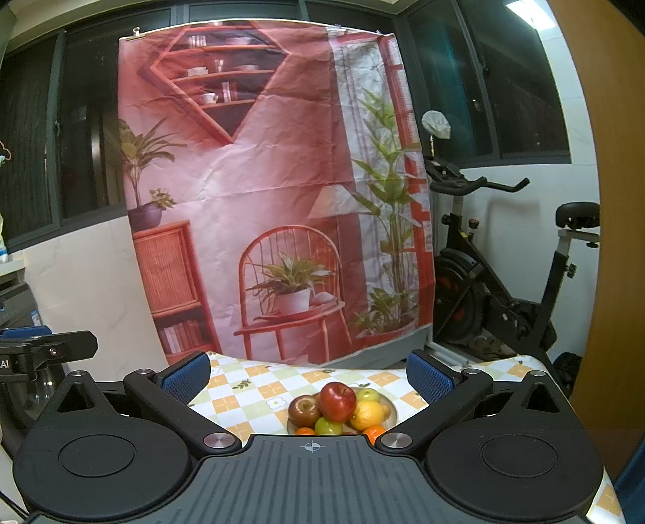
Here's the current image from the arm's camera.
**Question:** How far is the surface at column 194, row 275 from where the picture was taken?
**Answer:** 99.7 centimeters or so.

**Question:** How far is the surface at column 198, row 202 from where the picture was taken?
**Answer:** 95.6 centimeters or so.

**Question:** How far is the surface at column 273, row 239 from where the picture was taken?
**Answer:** 108.3 centimeters or so.

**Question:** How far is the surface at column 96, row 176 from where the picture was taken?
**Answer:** 116.0 centimeters or so.

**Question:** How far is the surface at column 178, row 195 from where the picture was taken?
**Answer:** 92.6 centimeters or so.

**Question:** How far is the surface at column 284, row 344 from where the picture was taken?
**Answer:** 117.8 centimeters or so.

